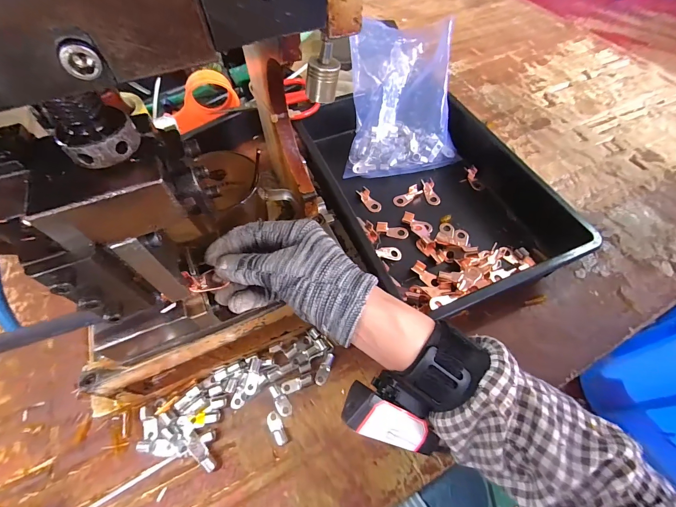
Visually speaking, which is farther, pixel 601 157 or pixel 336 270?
pixel 601 157

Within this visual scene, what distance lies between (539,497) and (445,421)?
6.4 cm

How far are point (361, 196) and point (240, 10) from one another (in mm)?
340

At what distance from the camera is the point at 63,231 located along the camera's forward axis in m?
0.14

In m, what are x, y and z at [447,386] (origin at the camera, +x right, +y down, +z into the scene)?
(0.071, 0.086, 0.205)

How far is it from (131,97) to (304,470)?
0.54 meters

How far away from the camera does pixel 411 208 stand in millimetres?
443

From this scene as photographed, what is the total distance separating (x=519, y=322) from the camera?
0.36m

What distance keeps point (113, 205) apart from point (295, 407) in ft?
0.82

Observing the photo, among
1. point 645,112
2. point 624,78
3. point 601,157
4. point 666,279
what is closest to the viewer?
point 666,279

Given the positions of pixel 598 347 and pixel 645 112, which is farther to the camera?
pixel 645 112

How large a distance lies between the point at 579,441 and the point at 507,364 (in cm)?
5.8

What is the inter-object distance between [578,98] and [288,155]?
0.60 m

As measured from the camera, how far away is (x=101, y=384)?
254mm

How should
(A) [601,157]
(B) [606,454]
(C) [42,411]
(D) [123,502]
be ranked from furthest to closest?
1. (A) [601,157]
2. (C) [42,411]
3. (D) [123,502]
4. (B) [606,454]

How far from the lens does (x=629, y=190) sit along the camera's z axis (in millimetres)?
462

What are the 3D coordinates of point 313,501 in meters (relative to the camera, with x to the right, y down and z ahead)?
(-0.021, 0.215, 0.276)

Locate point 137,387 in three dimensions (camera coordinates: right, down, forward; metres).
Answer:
(-0.189, 0.127, 0.304)

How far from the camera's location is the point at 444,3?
0.81 metres

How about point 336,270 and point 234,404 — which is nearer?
point 336,270

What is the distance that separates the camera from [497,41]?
0.70m

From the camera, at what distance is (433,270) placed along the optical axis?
0.39 m

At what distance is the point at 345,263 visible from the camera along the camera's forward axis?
22.2cm
